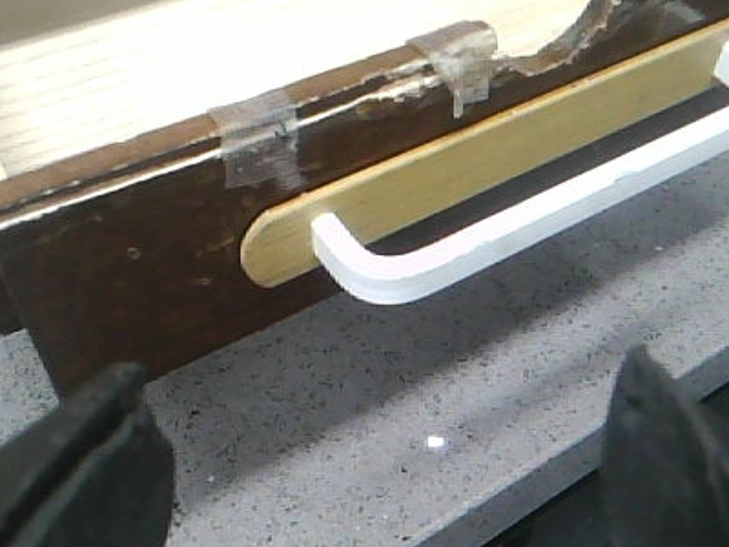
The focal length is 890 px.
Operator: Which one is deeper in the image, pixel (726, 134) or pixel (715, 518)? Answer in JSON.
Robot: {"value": "pixel (726, 134)"}
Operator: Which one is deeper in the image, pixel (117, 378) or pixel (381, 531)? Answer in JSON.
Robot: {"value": "pixel (381, 531)"}
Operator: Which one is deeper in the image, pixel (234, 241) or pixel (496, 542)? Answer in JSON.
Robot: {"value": "pixel (496, 542)"}
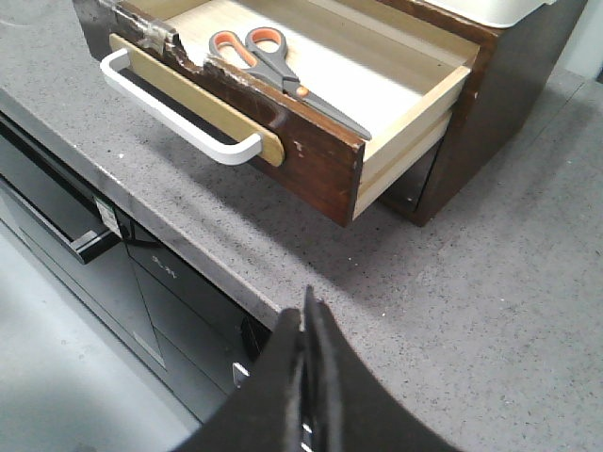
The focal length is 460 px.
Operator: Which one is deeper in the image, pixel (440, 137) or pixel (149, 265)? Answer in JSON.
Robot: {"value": "pixel (149, 265)"}
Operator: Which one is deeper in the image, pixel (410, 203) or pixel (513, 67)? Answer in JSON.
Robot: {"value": "pixel (410, 203)"}
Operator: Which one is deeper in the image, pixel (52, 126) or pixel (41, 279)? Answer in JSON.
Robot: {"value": "pixel (41, 279)"}
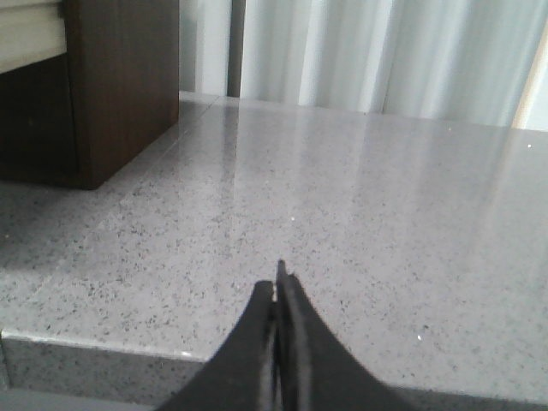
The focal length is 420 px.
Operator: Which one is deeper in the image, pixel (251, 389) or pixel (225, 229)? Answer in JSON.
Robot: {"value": "pixel (225, 229)"}
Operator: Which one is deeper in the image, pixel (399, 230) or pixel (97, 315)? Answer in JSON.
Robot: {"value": "pixel (399, 230)"}
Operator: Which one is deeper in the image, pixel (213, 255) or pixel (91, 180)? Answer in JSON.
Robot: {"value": "pixel (91, 180)"}
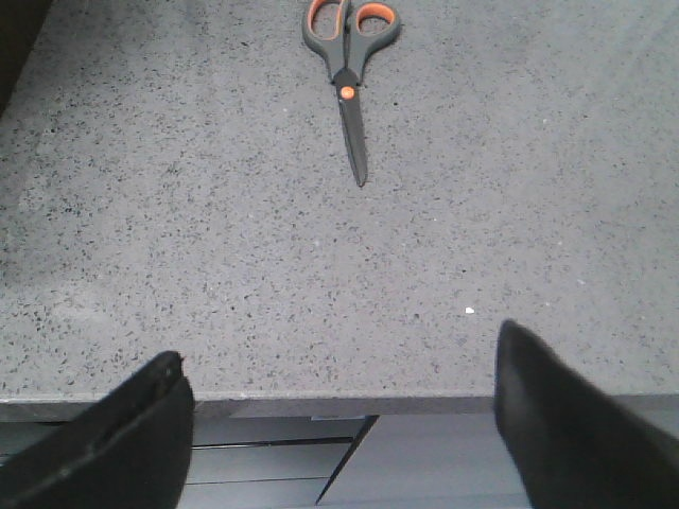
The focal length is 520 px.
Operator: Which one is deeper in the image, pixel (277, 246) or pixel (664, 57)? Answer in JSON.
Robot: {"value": "pixel (664, 57)"}
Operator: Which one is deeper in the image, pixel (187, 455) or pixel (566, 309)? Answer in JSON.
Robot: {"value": "pixel (566, 309)"}
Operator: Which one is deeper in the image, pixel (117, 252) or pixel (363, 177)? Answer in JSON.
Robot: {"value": "pixel (363, 177)"}
